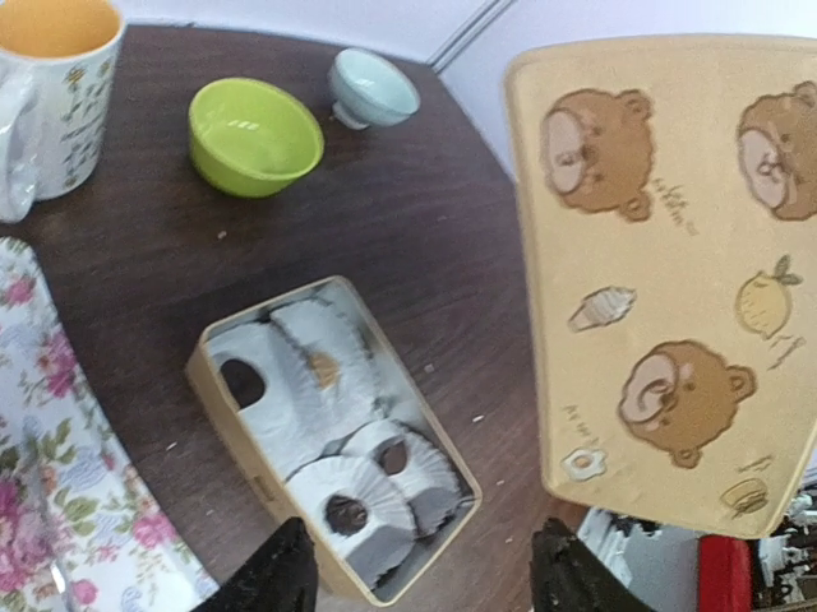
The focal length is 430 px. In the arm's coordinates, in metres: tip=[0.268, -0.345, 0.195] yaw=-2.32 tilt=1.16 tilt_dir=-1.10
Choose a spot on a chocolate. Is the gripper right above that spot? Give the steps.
Chocolate: pixel (347, 515)
Going straight down, the gripper lands at: (231, 545)
Gap right in the image ≈ 0.072 m
Gap up in the image ≈ 0.031 m
Image right, in the arm's axes = (cos(yaw), sin(yaw)) = (cos(-2.32), sin(-2.32)) = (-0.681, -0.732)
Image up, in the arm's axes = (-sin(yaw), cos(yaw)) = (0.732, -0.681)
Move = gap right × image right + gap up × image up = 0.072 × (-0.681, -0.732) + 0.031 × (0.732, -0.681) = (-0.026, -0.074) m
Target = tip + move = (0.268, -0.345) + (-0.026, -0.074) = (0.242, -0.419) m
Length of the move = √((-0.026)² + (-0.074)²) = 0.078 m
Lined up (within 0.02 m)? 0.078 ≥ 0.02, so no
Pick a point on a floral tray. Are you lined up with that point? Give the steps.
Floral tray: pixel (123, 560)
Going straight down, the gripper lands at: (231, 545)
Gap right in the image ≈ -0.062 m
Gap up in the image ≈ -0.023 m
Image right, in the arm's axes = (cos(yaw), sin(yaw)) = (cos(-2.32), sin(-2.32)) = (-0.681, -0.732)
Image up, in the arm's axes = (-sin(yaw), cos(yaw)) = (0.732, -0.681)
Move = gap right × image right + gap up × image up = -0.062 × (-0.681, -0.732) + (-0.023) × (0.732, -0.681) = (0.025, 0.061) m
Target = tip + move = (0.268, -0.345) + (0.025, 0.061) = (0.293, -0.284) m
Length of the move = √(0.025² + 0.061²) = 0.066 m
Lined up (within 0.02 m)? 0.066 ≥ 0.02, so no
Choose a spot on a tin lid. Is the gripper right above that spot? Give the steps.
Tin lid: pixel (668, 149)
Going straight down, the gripper lands at: (231, 545)
Gap right in the image ≈ 0.026 m
Gap up in the image ≈ 0.091 m
Image right, in the arm's axes = (cos(yaw), sin(yaw)) = (cos(-2.32), sin(-2.32)) = (-0.681, -0.732)
Image up, in the arm's axes = (-sin(yaw), cos(yaw)) = (0.732, -0.681)
Move = gap right × image right + gap up × image up = 0.026 × (-0.681, -0.732) + 0.091 × (0.732, -0.681) = (0.049, -0.081) m
Target = tip + move = (0.268, -0.345) + (0.049, -0.081) = (0.317, -0.426) m
Length of the move = √(0.049² + (-0.081)²) = 0.095 m
Lined up (within 0.02 m)? 0.095 ≥ 0.02, so no
